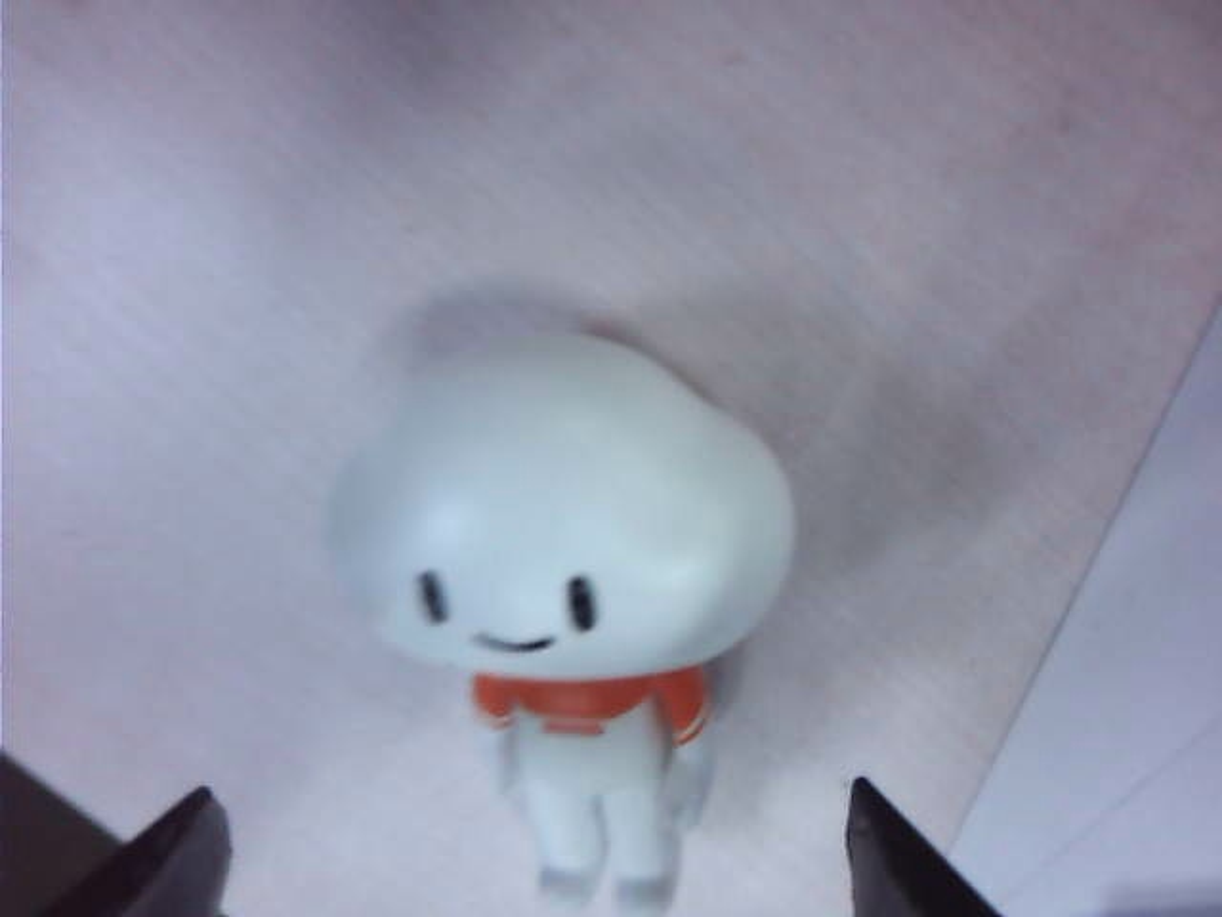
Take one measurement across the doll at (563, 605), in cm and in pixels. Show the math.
True span ≈ 4.9 cm
Edge pixels: (334, 524), (716, 659)
Span in the image = √((716 - 334)² + (659 - 524)²) = 405 px
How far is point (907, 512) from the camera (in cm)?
12.2
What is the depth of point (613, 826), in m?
0.131
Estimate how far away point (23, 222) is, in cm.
13.6
